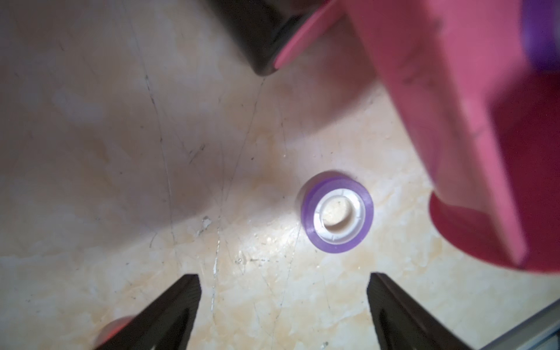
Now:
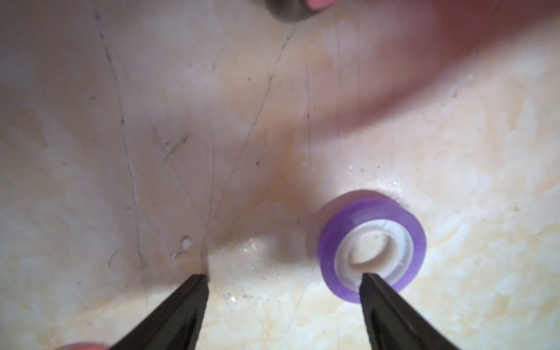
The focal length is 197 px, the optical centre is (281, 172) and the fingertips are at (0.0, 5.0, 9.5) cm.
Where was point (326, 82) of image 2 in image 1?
[290, 102]
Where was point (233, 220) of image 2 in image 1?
[239, 201]
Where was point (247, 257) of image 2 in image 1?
[250, 228]
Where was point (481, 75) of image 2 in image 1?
[385, 88]
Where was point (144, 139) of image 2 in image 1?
[175, 150]
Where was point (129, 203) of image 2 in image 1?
[165, 196]
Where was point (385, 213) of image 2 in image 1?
[341, 184]
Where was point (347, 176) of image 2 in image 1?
[312, 161]
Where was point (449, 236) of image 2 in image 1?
[388, 196]
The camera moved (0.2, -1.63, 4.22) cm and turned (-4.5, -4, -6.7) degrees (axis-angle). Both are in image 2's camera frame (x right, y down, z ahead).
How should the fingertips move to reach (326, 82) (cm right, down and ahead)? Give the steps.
Same point in image 1: (290, 102)
Lens distortion: small
With the camera's turn undone = (290, 102) rotated by (4.5, 4, 6.7) degrees = (314, 86)
Disparity in x = 314 − 326 = -12 px
Pixels from centre = 314 − 281 = 33 px
Depth = (focal length × move right − pixels from centre × move ahead) ÷ disparity = (197 × 0.2 − 33 × 4.22) ÷ (-12) = (39.4 − 139.26) ÷ (-12) = -99.86 ÷ (-12) = 8.3 cm
Right of the camera ≈ 1.9 cm
Down from the camera ≈ -3.6 cm
From the fingertips = (right, down, depth) − fingertips = (1.9, -3.6, 8.3) − (0.0, 5.0, 9.5) = (1.9, -8.6, -1.2) cm
Between the fingers? no
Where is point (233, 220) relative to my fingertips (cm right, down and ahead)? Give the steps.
Same point in image 1: (239, 201)
Lens distortion: small
With the camera's turn undone = (239, 201) rotated by (4.5, 4, 6.7) degrees = (251, 181)
Disparity in y = 181 − 220 = -39 px
Pixels from centre = 181 − 172 = 9 px
Depth = (focal length × move down − pixels from centre × move ahead) ÷ disparity = (197 × (-1.63) − 9 × 4.22) ÷ (-39) = (-321.11 − 37.98) ÷ (-39) = -359.09 ÷ (-39) = 9.2 cm
Right of the camera ≈ -2.3 cm
Down from the camera ≈ 2.1 cm
From the fingertips = (right, down, depth) − fingertips = (-2.3, 2.1, 9.2) − (0.0, 5.0, 9.5) = (-2.3, -2.9, -0.3) cm
Between the fingers? no
